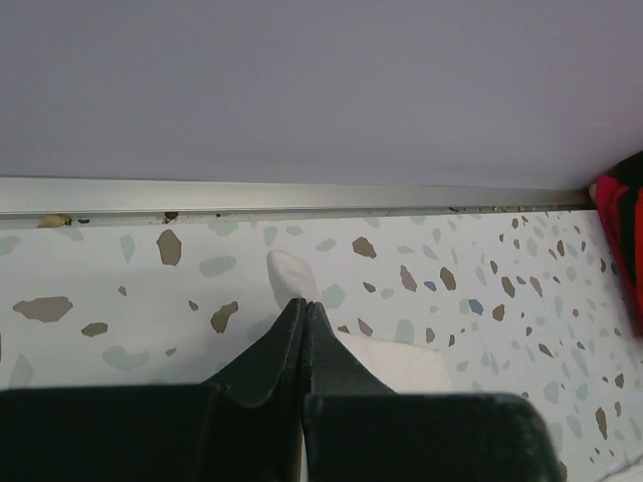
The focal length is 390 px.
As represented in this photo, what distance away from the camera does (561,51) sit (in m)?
0.22

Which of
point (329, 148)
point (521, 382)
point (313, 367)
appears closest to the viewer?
point (313, 367)

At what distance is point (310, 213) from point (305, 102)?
0.313ft

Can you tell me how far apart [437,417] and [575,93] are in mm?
306

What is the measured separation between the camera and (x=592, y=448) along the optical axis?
1.020 ft

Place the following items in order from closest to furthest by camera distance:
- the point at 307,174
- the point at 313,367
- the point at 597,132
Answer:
1. the point at 313,367
2. the point at 307,174
3. the point at 597,132

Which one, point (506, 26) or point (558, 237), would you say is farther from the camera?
point (558, 237)

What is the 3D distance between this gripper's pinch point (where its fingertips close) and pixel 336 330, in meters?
0.10

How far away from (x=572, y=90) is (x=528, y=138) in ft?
0.19

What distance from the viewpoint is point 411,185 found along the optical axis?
0.35 metres

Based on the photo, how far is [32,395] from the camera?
0.109ft

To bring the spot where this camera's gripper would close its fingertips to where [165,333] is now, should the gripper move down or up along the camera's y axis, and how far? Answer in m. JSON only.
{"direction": "down", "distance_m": 0.020}

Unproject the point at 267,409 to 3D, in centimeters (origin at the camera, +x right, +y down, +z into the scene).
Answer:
(-0.7, 2.0, 4.8)

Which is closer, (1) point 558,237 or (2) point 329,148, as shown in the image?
(2) point 329,148

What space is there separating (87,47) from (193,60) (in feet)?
0.12

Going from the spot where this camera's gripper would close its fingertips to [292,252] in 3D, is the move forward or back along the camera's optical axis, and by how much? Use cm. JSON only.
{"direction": "forward", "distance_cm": 9.8}

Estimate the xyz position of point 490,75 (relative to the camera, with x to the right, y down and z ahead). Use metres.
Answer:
(0.092, -0.095, 0.220)

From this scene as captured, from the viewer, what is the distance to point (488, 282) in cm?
32.6

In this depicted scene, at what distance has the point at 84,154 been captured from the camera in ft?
0.64

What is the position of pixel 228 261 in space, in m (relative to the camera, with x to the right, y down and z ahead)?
(-0.057, 0.010, 0.224)

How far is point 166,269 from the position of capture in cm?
20.5

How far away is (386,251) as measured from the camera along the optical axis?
284mm

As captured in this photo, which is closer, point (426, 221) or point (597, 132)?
point (426, 221)

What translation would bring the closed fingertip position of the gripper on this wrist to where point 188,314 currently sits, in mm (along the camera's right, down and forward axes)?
(-64, 12, 54)

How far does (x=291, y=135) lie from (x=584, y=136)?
0.902ft

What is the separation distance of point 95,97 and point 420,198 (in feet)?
0.84

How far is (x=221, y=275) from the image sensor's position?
219 millimetres
